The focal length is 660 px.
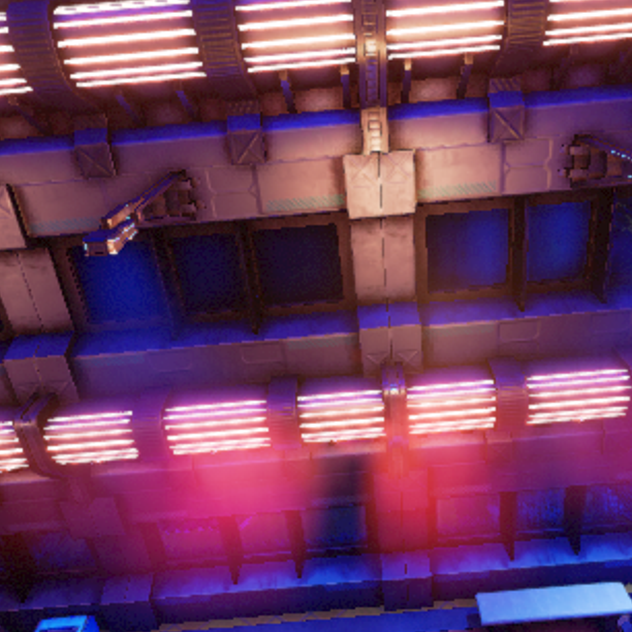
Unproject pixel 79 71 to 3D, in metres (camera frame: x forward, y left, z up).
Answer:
(7.76, 2.42, 2.45)

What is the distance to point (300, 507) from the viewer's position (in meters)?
10.5

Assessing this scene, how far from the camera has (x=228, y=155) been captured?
8726mm

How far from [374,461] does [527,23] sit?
6131mm

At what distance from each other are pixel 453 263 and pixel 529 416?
250cm

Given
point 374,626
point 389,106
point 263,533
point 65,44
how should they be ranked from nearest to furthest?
point 65,44 → point 389,106 → point 374,626 → point 263,533

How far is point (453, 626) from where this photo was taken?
415 inches

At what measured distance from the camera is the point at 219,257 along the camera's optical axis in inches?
391

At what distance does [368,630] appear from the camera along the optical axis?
1073 centimetres

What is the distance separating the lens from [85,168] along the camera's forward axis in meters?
8.76

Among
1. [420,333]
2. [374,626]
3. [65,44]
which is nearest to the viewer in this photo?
[65,44]

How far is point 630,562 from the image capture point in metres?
10.7

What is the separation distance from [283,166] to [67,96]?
247 centimetres

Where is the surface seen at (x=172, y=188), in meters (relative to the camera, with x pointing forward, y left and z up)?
(8.21, 1.61, 1.37)

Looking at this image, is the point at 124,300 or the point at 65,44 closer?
the point at 65,44

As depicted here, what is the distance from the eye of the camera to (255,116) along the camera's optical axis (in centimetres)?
860

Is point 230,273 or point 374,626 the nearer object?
point 230,273

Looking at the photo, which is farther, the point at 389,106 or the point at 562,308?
the point at 562,308

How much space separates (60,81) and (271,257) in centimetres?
335

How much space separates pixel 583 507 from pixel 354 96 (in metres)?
7.34

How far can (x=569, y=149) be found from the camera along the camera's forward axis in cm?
846

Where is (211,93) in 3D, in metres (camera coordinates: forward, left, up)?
(8.55, 1.18, 2.51)

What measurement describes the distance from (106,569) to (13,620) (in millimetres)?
1923
